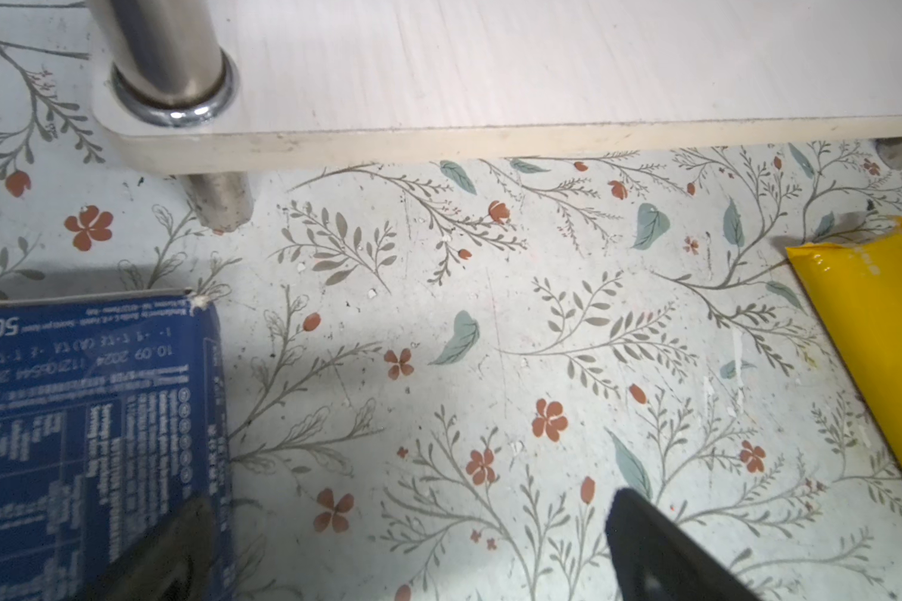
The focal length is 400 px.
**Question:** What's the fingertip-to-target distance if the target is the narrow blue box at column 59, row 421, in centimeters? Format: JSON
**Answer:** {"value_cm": 9.3}

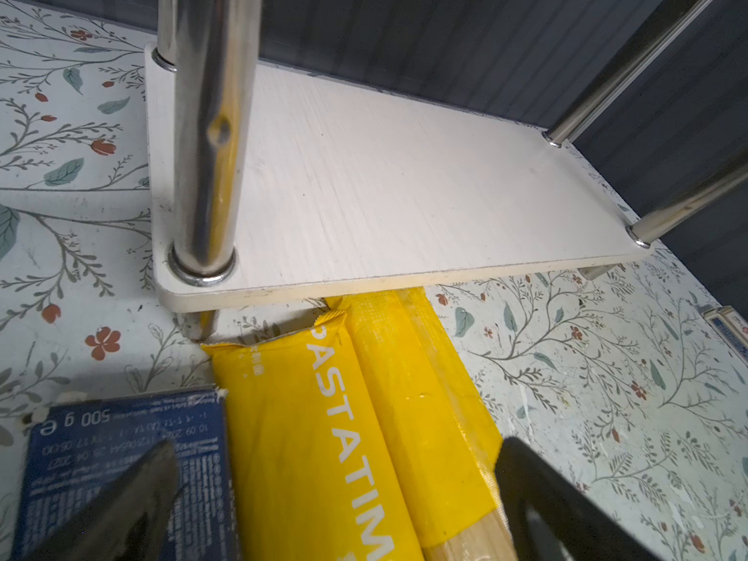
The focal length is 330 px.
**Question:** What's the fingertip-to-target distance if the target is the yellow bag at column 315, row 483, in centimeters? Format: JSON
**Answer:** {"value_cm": 7.3}

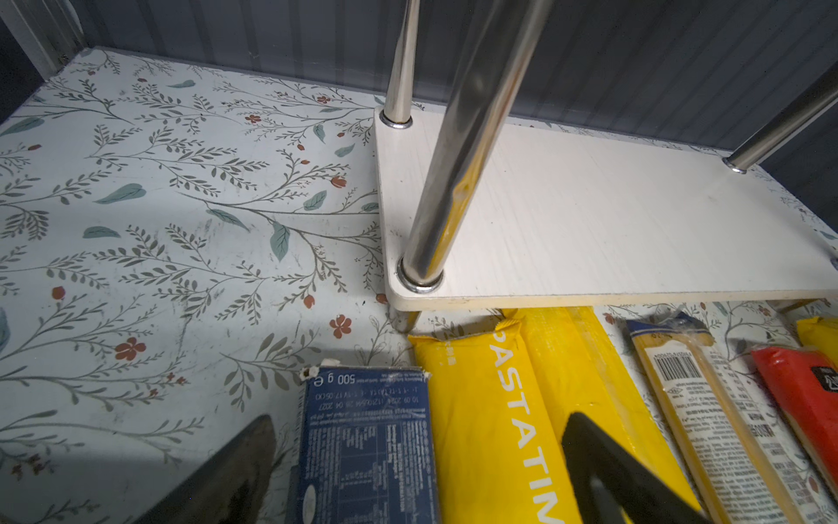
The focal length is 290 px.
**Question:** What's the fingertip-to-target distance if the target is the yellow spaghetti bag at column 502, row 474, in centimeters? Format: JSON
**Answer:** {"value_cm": 10.4}

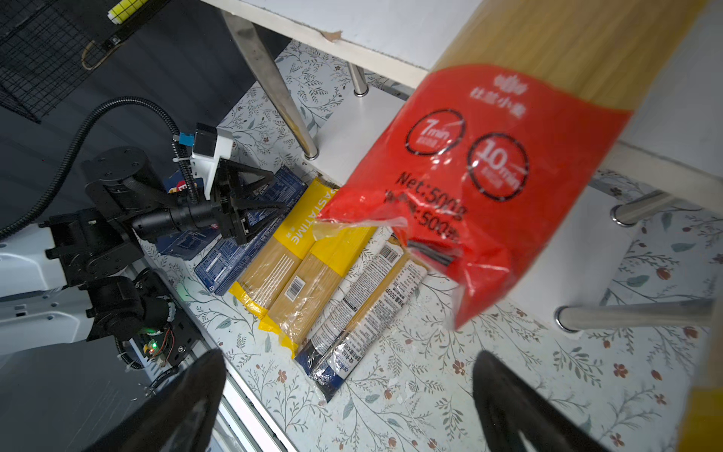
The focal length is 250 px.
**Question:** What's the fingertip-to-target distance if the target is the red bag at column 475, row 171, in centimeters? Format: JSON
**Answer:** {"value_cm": 7.8}

